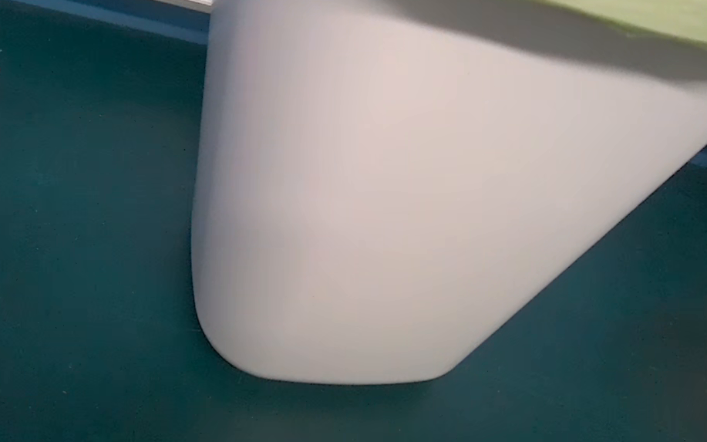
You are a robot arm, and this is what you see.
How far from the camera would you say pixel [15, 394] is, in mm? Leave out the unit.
267

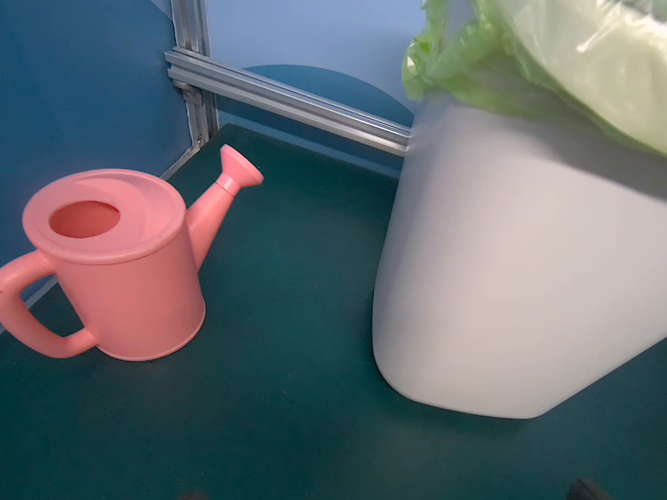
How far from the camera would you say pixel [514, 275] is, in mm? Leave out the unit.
187

